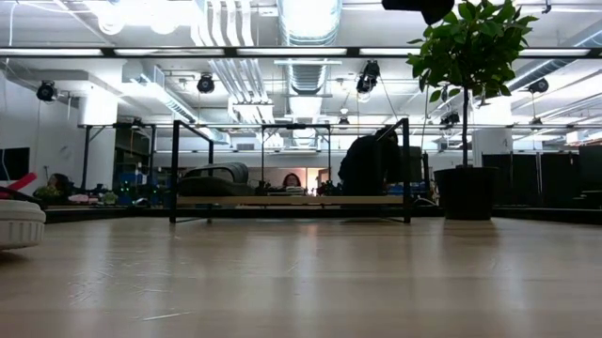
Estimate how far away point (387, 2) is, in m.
0.34
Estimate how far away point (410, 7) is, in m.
0.35
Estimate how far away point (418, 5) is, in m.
0.35
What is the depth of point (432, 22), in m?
0.41
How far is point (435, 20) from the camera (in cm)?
40.1
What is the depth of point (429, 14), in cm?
41.6
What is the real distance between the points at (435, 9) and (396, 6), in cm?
5.4
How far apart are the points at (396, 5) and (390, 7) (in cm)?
0.6
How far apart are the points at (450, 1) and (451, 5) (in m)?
0.005
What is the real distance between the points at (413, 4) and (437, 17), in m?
0.07
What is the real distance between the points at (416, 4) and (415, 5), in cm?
0.2
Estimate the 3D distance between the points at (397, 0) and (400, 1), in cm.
0.3
